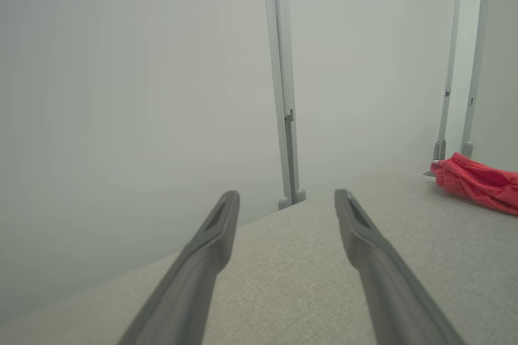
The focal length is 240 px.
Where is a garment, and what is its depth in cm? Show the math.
Position in the image: (491, 185)
Opposite edges: (486, 207), (497, 169)
Size in the image = √((497 - 486)² + (207 - 169)²) = 40 px
Real size ≈ 5.7 cm
Distance from the camera = focal length × real size / size in the image = 240 × 5.7 / 40 = 34.2 cm
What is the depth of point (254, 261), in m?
0.276
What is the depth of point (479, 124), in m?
1.080
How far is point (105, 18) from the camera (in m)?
0.411
